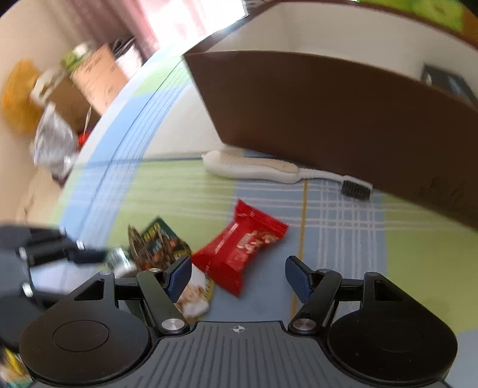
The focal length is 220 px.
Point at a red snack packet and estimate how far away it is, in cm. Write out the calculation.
Position in the image: (241, 254)
Edge pixels: (212, 279), (263, 212)
Apparent span = sqrt((263 - 212)^2 + (279 - 212)^2) = 84 px
Physical span ≈ 6.9 cm
Depth = focal length * physical span / apparent span = 220 * 6.9 / 84 = 18.1 cm
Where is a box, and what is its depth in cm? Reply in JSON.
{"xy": [328, 120], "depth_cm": 14.7}
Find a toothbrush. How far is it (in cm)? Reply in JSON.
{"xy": [269, 168], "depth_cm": 21.2}
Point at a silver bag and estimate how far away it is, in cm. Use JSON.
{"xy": [52, 140], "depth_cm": 76.0}
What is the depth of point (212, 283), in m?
0.18
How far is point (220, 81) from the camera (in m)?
0.16
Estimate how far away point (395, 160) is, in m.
0.14
